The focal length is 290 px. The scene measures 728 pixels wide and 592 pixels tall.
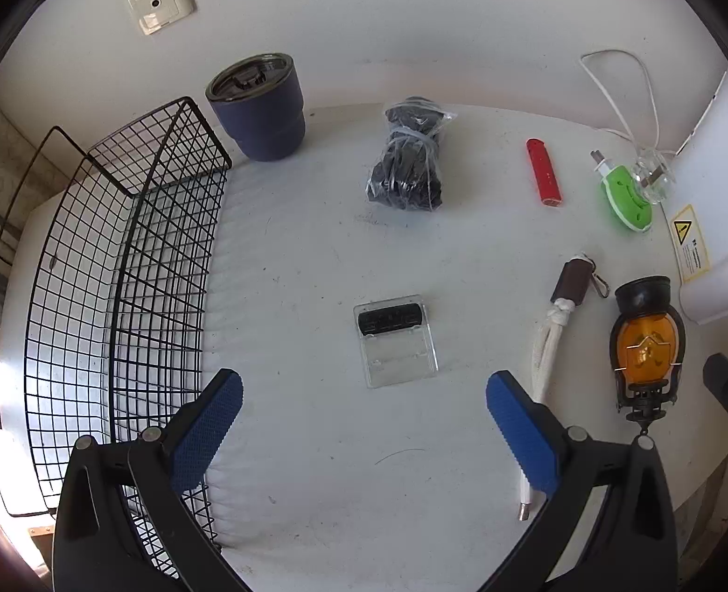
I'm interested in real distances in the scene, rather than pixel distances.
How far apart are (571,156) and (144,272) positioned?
44.8cm

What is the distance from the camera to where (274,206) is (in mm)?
221

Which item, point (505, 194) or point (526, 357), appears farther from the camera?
point (505, 194)

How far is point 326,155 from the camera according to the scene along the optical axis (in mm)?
232

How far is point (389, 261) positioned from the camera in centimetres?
20.0

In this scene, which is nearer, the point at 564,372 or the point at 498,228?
the point at 564,372

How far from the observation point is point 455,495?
0.15 metres

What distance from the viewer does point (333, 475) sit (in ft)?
0.53

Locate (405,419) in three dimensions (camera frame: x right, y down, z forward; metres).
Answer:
(0.026, 0.078, 0.169)

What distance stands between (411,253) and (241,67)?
0.22 m

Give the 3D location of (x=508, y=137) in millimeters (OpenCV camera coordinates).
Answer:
(144, -157, 228)

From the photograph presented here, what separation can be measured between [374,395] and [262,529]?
0.454 ft

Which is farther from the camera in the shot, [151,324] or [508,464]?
[151,324]

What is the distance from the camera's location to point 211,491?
15.9 cm

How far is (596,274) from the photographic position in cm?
18.2

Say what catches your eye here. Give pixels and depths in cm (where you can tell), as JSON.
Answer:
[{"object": "navy tumbler", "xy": [259, 114], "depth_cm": 17.2}, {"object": "green-based night light", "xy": [628, 200]}, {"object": "black wire basket", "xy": [105, 294]}, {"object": "small clear case", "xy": [397, 338]}, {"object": "glossy red lighter", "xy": [544, 172], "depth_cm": 20.2}]

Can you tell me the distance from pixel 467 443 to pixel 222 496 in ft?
0.60

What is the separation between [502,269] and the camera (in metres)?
0.19
